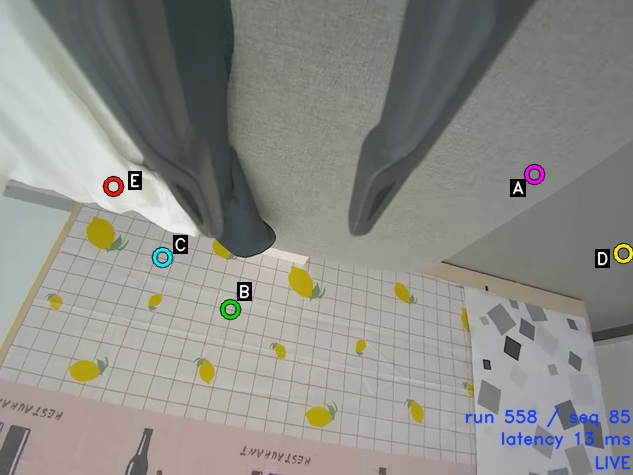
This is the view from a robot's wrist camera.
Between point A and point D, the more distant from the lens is point D.
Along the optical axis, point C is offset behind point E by 53.5 cm.
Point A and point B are 77.4 cm apart.
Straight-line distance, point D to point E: 141.9 cm.
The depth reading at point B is 88.0 cm.
